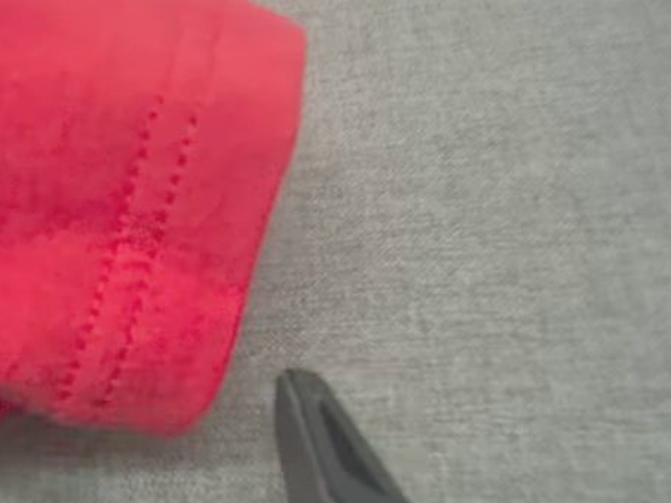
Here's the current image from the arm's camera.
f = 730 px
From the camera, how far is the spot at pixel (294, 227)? Approximately 13.0 centimetres
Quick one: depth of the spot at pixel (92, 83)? Approximately 8.4 centimetres
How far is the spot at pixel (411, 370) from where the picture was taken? Approximately 11.6 centimetres
